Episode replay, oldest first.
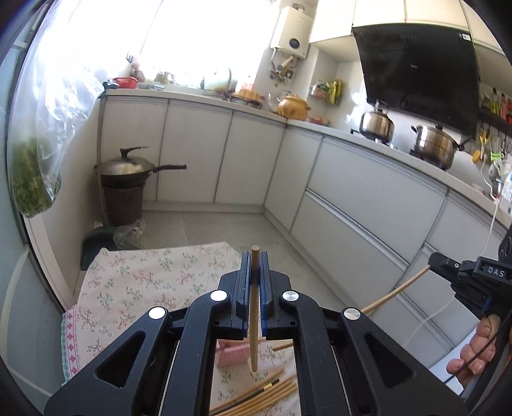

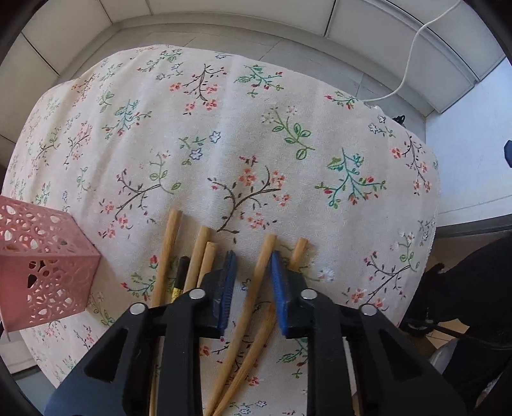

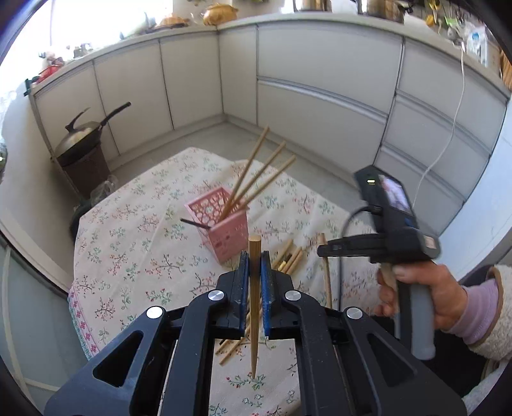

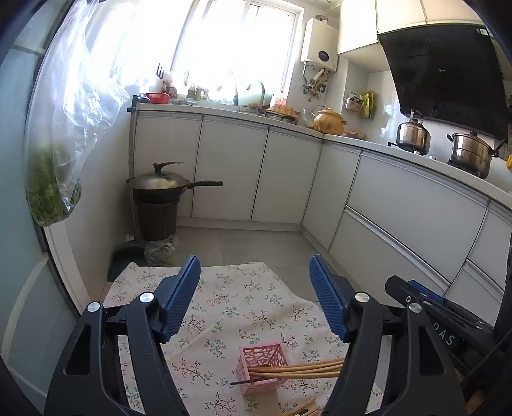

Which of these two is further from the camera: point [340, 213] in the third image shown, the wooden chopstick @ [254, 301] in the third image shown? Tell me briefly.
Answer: Point [340, 213] in the third image shown, by depth.
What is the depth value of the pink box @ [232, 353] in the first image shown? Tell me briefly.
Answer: I'd estimate 277 mm.
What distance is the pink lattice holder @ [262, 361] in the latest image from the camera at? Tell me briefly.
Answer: Around 294 mm.
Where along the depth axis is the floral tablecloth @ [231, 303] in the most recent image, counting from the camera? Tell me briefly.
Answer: Around 465 mm.
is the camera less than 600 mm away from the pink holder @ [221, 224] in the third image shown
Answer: Yep
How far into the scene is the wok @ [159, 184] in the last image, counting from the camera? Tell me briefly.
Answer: The wok @ [159, 184] in the last image sits about 831 mm away.
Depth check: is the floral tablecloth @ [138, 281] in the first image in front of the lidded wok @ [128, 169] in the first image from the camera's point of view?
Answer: Yep
